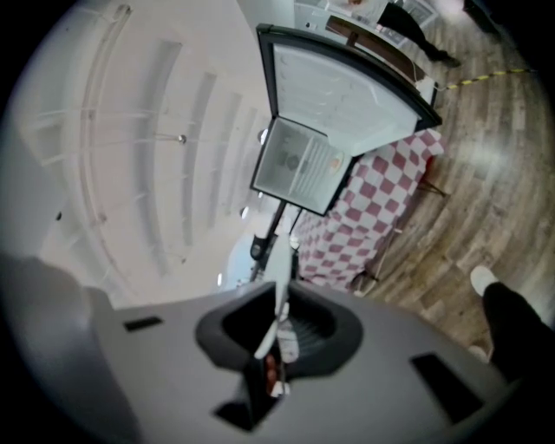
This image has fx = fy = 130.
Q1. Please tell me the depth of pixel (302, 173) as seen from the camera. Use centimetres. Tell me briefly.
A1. The z-distance from the camera to pixel (302, 173) is 79.9 cm.

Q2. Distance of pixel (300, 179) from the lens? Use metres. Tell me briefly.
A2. Pixel (300, 179) is at a depth of 0.821 m.

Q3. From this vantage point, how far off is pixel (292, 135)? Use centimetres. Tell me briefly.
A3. The range from the camera to pixel (292, 135) is 70.1 cm.

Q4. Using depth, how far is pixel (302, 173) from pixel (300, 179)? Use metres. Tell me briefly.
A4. The distance separating pixel (302, 173) and pixel (300, 179) is roughly 0.046 m.

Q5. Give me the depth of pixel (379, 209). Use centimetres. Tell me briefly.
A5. Seen from the camera, pixel (379, 209) lies at a depth of 53.9 cm.

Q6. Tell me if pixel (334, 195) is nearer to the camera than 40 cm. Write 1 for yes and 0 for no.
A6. 0

